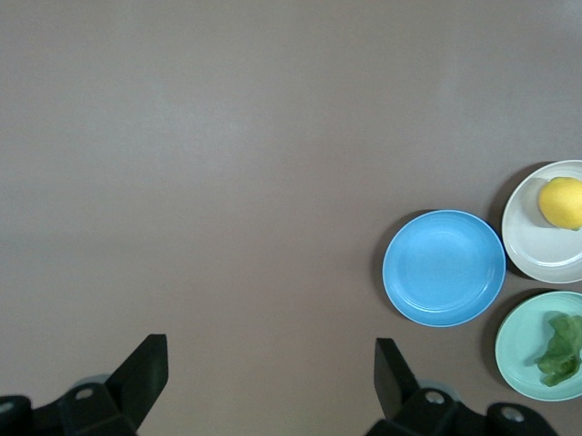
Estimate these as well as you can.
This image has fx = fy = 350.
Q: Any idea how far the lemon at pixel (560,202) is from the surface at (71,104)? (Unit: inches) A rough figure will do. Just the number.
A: 31
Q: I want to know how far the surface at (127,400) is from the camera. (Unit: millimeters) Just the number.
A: 117
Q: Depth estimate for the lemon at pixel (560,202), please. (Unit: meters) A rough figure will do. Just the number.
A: 0.51
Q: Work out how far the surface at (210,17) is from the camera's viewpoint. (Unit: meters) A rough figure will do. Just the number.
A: 0.55
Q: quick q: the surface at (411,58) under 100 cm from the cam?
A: Yes
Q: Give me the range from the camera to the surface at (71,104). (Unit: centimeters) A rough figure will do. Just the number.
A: 58
